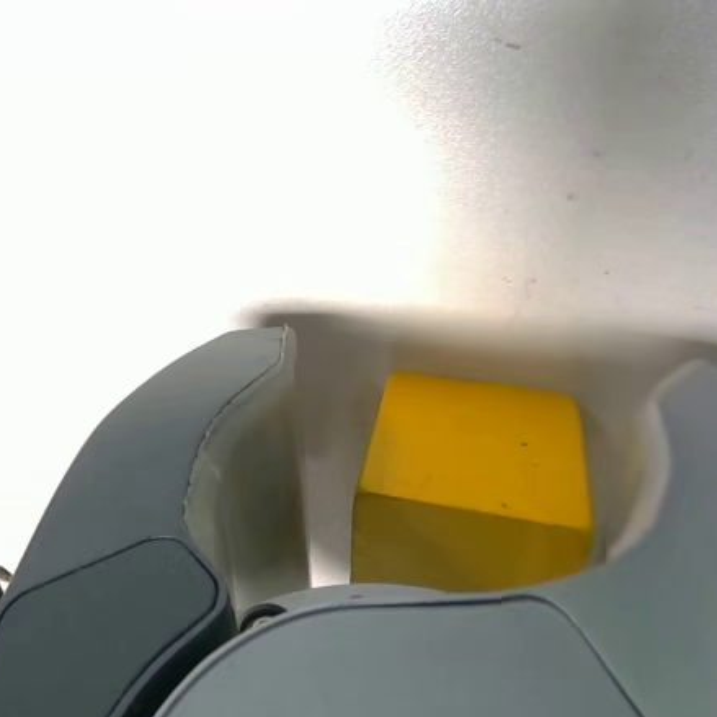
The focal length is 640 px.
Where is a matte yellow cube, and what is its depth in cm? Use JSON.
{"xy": [472, 502], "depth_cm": 10.8}
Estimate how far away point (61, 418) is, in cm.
18.2
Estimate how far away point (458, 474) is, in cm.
11.4
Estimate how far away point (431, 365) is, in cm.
13.9
